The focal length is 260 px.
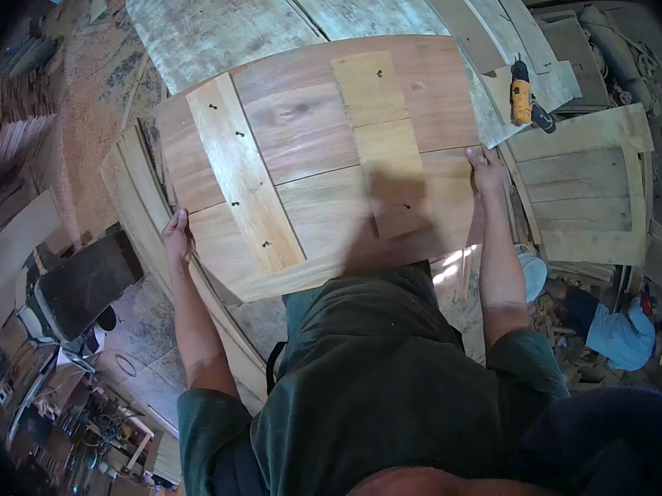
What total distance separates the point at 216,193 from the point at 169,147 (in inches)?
7.20

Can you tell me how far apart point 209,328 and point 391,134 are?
528mm

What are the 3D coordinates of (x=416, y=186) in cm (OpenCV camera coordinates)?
(18.3, -13.3, 51.5)

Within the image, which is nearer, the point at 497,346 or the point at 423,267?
the point at 497,346

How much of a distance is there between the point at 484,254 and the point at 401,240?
19.3 centimetres

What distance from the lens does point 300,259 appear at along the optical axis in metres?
0.558

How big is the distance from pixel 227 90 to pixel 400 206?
1.485ft

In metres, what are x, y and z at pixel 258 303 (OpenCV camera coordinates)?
(-0.463, 0.358, 1.561)

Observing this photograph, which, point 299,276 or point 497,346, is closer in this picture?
point 497,346

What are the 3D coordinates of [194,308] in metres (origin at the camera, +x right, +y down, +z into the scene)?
(-0.268, 0.119, 0.439)

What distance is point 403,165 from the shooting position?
498 mm

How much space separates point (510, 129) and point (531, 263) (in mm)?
1135

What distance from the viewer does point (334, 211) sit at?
1.778 feet

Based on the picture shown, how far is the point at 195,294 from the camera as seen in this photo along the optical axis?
47.3 cm

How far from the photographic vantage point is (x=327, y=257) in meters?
0.579

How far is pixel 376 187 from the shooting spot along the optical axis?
20.41 inches

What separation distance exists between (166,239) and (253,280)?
0.229m

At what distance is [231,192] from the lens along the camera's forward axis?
50.1 centimetres

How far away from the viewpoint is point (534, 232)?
130.5 centimetres

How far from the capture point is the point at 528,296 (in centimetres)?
125.1
